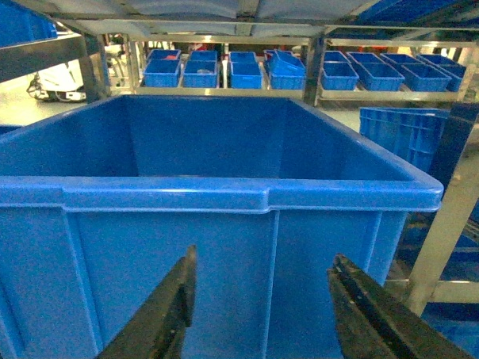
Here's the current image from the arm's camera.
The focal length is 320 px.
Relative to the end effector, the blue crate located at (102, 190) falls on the left.
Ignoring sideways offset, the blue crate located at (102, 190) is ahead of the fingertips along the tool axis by 3.4 inches.
